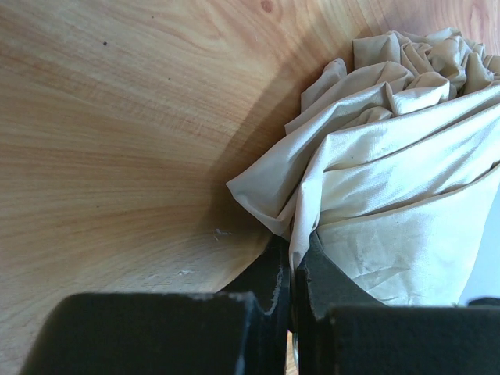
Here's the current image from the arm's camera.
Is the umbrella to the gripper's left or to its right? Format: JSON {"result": "right"}
